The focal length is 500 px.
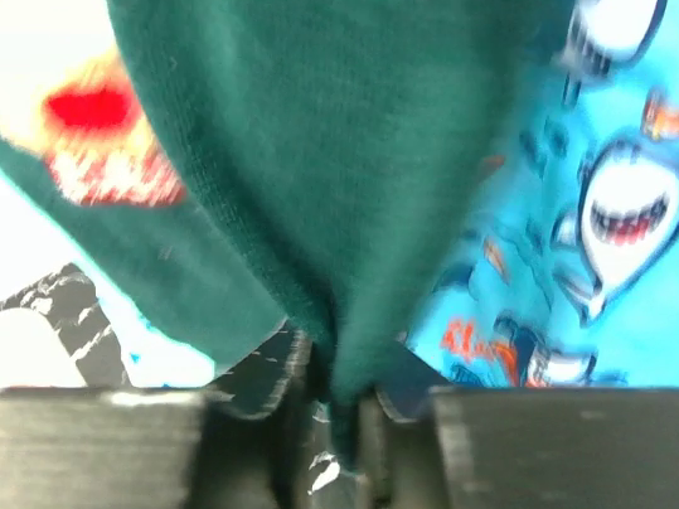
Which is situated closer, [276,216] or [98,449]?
[98,449]

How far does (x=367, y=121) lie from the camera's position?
0.109 m

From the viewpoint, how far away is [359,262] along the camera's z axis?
115mm

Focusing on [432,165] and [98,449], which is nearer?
[98,449]

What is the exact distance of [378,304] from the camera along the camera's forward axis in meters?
0.111

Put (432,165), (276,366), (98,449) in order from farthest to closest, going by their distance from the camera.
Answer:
(432,165) → (276,366) → (98,449)

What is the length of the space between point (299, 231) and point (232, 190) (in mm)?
18

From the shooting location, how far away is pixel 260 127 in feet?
0.363

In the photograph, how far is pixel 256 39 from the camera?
10.3 cm

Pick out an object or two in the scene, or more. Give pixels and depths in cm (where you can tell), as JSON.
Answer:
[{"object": "dark teal sock", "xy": [308, 122], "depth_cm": 10.9}, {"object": "blue shark-patterned cloth", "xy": [635, 185]}]

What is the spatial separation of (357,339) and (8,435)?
75 millimetres

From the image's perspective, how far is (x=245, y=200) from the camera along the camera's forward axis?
0.377 ft

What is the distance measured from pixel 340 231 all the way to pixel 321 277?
0.012 metres

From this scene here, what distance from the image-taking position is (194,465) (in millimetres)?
45

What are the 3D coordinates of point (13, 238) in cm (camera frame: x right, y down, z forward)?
(-35.0, -1.7, 52.2)

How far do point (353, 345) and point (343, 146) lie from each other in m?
0.044

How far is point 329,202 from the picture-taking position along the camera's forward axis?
0.114m

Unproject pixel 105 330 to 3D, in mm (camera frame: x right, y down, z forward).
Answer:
(-227, 74, 476)
